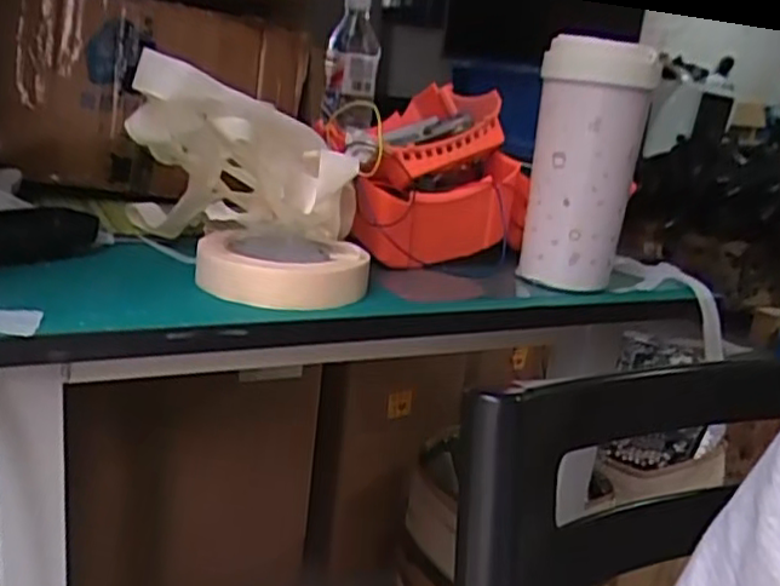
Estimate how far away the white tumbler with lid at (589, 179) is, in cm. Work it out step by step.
Edges: (607, 39), (570, 291)
Actual size ≈ 19.3 cm
Size in the image = √((607 - 570)² + (291 - 39)²) = 255 px
Focal length ≈ 760 px
Distance = focal length × actual size / size in the image = 760 × 19.3 / 255 = 57.5 cm
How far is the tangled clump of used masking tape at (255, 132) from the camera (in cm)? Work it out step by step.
Edges: (127, 207), (354, 207)
Actual size ≈ 15.7 cm
Size in the image = 354 - 127 = 227 px
Distance = focal length × actual size / size in the image = 760 × 15.7 / 227 = 52.6 cm
